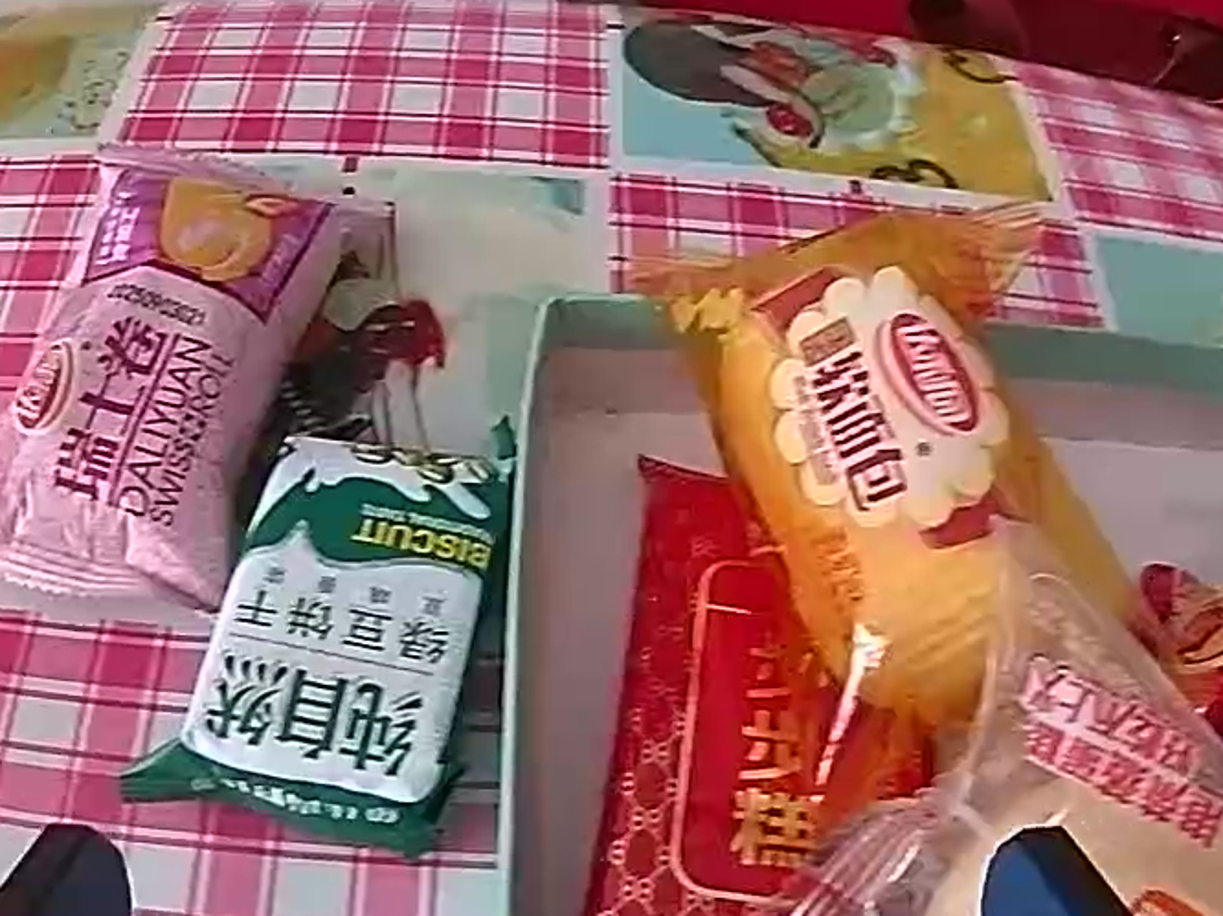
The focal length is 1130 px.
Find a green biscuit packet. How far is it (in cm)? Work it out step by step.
Position in the image: (353, 656)
Edges: (281, 819), (372, 445)
Size in the image = sqrt((372 - 281)**2 + (819 - 445)**2) = 385 px
Physical size ~ 6.4 cm
Distance from the camera = focal length * physical size / size in the image = 1130 * 6.4 / 385 = 18.8 cm
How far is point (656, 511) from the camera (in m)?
0.206
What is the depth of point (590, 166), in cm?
26.3
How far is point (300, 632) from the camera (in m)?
0.173
